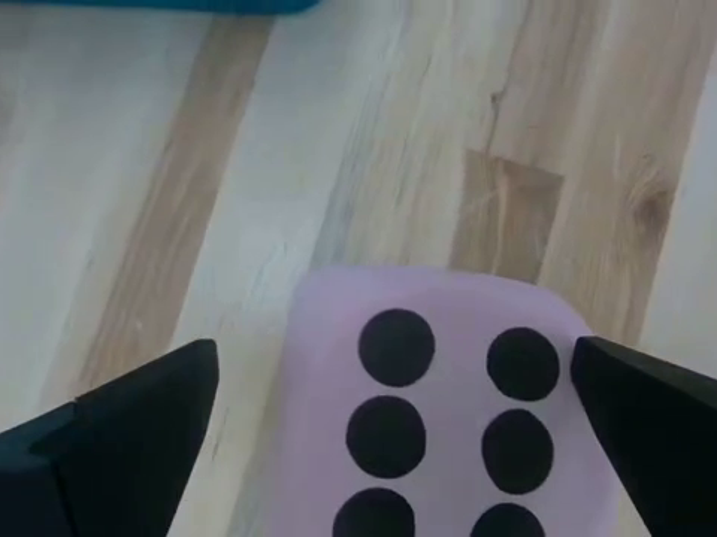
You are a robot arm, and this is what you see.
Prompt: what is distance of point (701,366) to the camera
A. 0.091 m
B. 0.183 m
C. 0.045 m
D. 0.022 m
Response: B

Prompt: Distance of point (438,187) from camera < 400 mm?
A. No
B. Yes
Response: B

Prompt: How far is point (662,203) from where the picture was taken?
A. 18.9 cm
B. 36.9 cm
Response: A

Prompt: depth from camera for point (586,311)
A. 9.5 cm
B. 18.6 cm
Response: B

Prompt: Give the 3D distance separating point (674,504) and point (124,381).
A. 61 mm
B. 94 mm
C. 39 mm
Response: B

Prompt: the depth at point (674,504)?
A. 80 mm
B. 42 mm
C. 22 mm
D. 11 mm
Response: A

